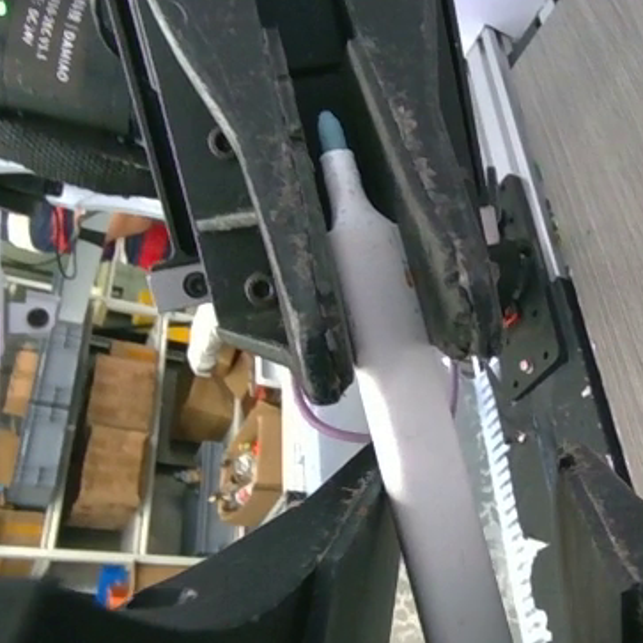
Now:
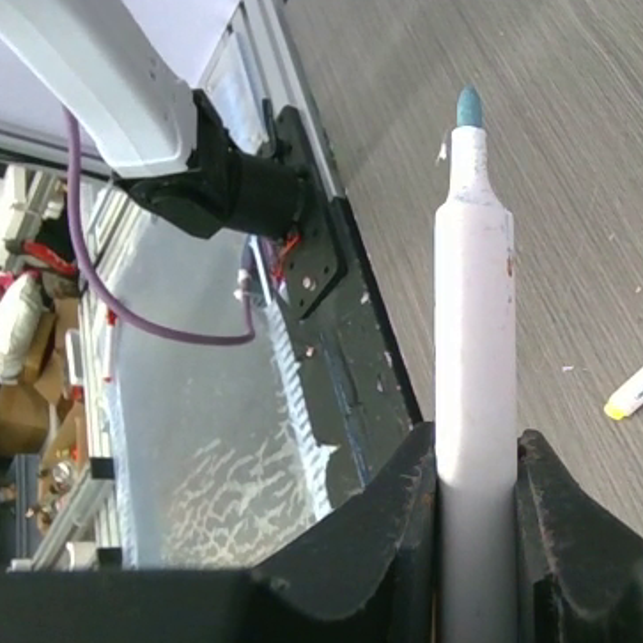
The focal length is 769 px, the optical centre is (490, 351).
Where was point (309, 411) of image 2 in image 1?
[516, 498]
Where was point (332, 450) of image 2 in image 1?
[539, 547]
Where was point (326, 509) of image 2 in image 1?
[529, 606]
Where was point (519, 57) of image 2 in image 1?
out of view
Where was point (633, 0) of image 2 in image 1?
out of view
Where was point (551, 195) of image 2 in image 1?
out of view
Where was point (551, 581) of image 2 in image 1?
on the gripper
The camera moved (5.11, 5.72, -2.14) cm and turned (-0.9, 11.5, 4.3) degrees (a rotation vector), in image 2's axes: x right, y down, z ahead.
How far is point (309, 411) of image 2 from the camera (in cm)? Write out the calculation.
Match in image 1: (516, 498)
Lens distortion: small
Without the rotation = (516, 498) rotated by (0.9, -11.5, -4.3) degrees = (371, 491)
Disparity in y = 491 − 411 = 80 px
Pixels from centre = 491 − 351 = 140 px
Depth = (focal length × move down − pixels from centre × move ahead) ÷ disparity = (769 × 5.72 − 140 × (-2.14)) ÷ 80 = (4398.68 − (-299.6)) ÷ 80 = 4698.28 ÷ 80 = 58.7 cm
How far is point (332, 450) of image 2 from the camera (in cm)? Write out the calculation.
Match in image 1: (539, 547)
Lens distortion: small
Without the rotation = (539, 547) rotated by (0.9, -11.5, -4.3) degrees = (398, 537)
Disparity in y = 537 − 450 = 87 px
Pixels from centre = 537 − 351 = 186 px
Depth = (focal length × move down − pixels from centre × move ahead) ÷ disparity = (769 × 5.72 − 186 × (-2.14)) ÷ 87 = (4398.68 − (-398.04)) ÷ 87 = 4796.72 ÷ 87 = 55.1 cm
